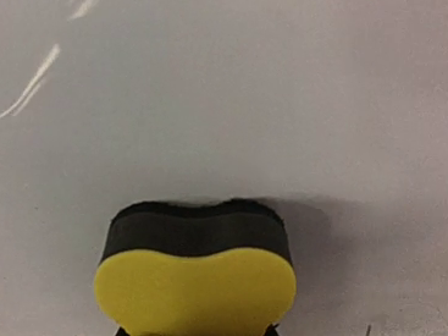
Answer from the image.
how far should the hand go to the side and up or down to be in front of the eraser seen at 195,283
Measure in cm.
0.1 centimeters left; 2.9 centimeters up
